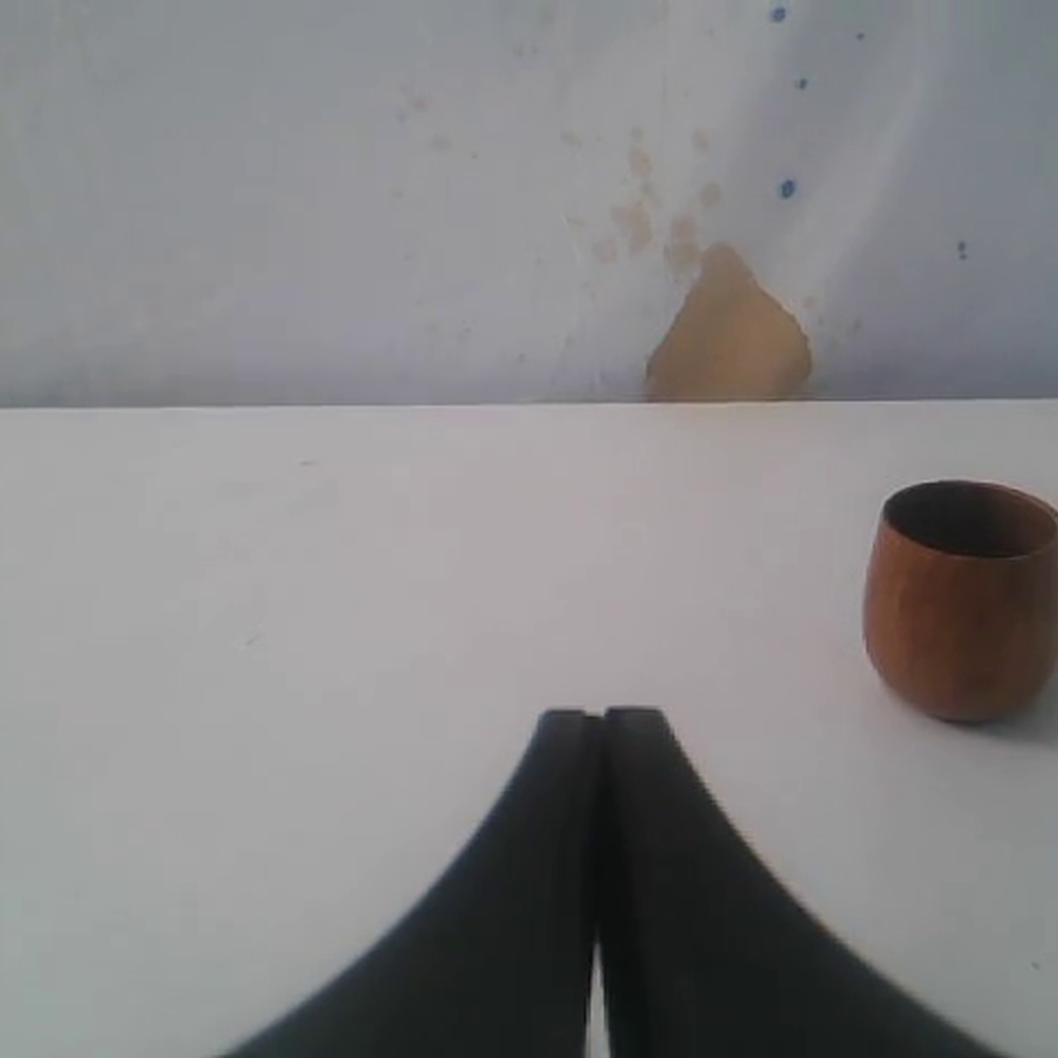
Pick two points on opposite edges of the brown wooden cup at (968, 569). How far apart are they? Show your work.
Real size ≈ 9.4 cm
Endpoints: (955, 720), (976, 483)
Apparent size = √((976 − 955)² + (720 − 483)²) = 238 px
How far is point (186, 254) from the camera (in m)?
0.739
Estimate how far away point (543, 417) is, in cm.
70.8
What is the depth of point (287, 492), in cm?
61.2
